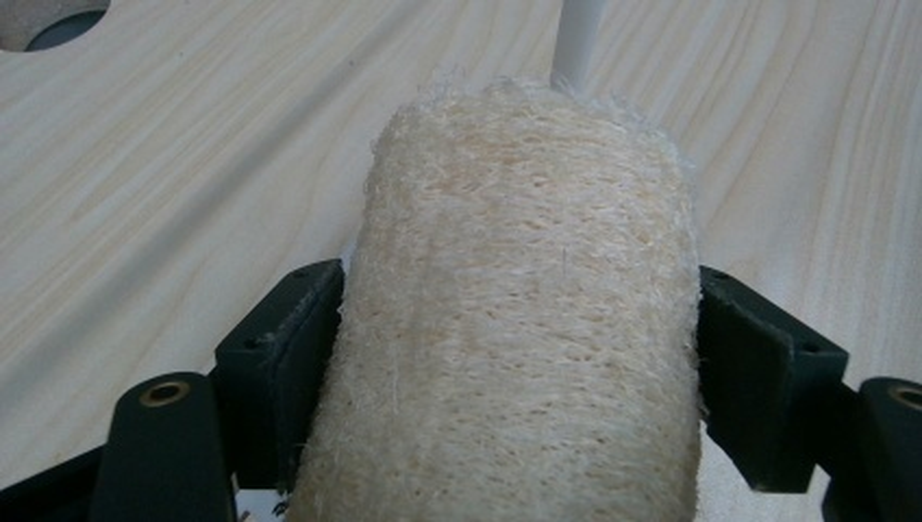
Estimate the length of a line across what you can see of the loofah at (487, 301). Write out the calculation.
Real size: about 5.6 cm
Edges: (344, 301), (696, 301)
Apparent size = 696 - 344 = 352 px
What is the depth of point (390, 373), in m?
0.064
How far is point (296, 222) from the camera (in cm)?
14.9
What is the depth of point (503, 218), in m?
0.068
